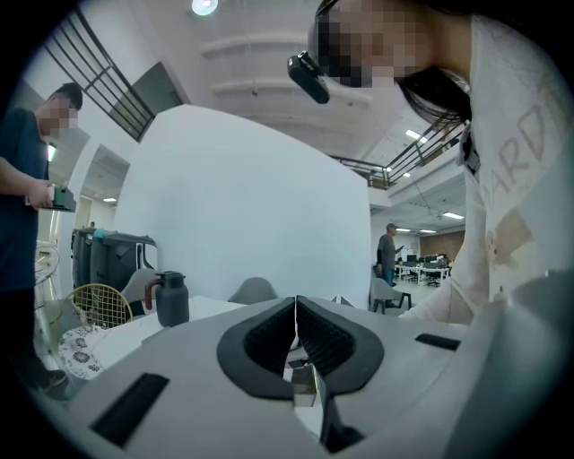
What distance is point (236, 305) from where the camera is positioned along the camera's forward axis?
69.4cm

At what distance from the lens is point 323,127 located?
3.868 meters

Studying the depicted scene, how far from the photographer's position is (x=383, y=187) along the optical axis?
130.42 inches

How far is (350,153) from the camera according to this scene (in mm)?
4543

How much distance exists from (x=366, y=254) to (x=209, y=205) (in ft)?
6.153

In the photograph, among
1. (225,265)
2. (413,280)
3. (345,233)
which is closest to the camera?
(225,265)

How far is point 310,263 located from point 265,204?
771 mm

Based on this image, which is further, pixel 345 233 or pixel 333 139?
pixel 333 139

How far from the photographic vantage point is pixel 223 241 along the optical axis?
51.10 inches

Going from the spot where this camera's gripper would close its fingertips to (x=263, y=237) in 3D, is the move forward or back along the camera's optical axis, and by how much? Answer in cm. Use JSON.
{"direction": "forward", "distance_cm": 124.2}

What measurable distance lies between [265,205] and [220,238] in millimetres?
582

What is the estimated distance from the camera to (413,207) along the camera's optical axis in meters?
3.192

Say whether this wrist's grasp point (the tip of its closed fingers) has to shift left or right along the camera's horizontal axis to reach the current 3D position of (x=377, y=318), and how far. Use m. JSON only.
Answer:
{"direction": "right", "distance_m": 0.044}

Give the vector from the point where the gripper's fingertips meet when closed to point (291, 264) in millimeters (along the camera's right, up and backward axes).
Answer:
(-2, -287, -1245)

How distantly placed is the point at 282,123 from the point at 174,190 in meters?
4.331

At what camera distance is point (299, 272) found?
1.353m

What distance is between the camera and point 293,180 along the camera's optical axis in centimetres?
147.2

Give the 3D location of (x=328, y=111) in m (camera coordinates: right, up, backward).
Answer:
(1.171, 3.662, -3.283)

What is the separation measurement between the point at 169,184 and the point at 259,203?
4.061 feet

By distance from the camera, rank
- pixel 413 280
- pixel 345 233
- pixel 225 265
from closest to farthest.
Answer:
pixel 225 265 < pixel 345 233 < pixel 413 280

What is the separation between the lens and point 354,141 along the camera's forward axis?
4.017 metres

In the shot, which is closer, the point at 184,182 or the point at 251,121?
the point at 184,182

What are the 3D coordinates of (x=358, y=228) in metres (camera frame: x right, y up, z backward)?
(0.803, 0.031, -1.508)

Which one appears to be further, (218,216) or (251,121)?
(251,121)

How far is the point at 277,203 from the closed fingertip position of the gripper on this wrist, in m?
1.358

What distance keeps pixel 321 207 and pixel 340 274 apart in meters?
0.777

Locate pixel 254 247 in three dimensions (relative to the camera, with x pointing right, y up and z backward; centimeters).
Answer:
(-36.3, -17.3, -132.6)
